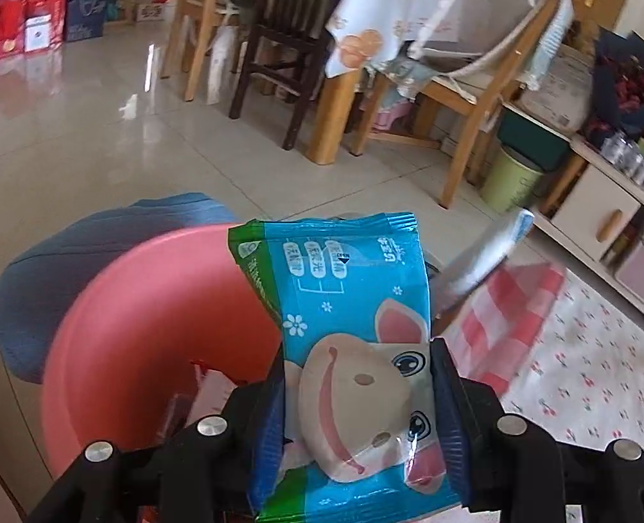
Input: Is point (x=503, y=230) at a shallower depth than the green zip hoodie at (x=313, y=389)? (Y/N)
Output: I don't see any green zip hoodie in this image.
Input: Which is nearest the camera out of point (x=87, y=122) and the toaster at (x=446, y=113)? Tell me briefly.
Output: The camera can't see the toaster from here.
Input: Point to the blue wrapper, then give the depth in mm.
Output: (x=347, y=346), 109 millimeters
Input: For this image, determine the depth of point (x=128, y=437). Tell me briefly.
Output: Point (x=128, y=437) sits about 213 millimeters away.
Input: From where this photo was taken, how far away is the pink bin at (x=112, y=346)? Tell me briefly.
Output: Estimated at 216 millimeters.
